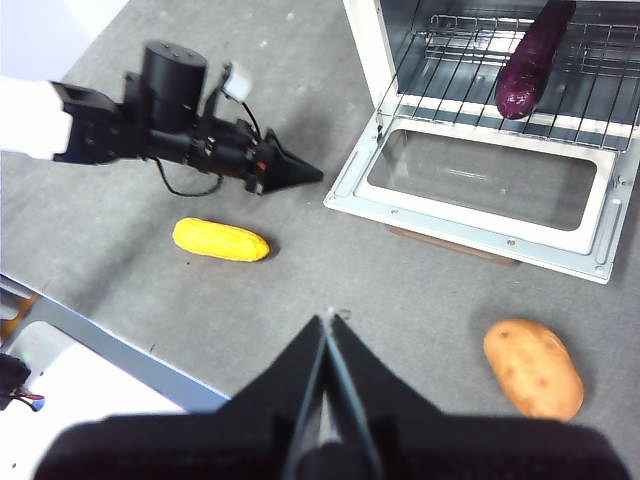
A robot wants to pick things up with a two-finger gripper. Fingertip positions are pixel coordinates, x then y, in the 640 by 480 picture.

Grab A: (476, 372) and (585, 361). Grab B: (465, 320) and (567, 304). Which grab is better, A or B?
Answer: A

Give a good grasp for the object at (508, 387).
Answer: [[484, 382], [578, 353]]

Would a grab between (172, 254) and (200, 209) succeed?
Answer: No

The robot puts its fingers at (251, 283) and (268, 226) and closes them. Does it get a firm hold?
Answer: No

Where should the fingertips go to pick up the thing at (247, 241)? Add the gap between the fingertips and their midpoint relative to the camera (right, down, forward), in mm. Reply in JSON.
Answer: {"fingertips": [[198, 271], [243, 220]], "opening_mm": 84, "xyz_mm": [-133, 9, 564]}

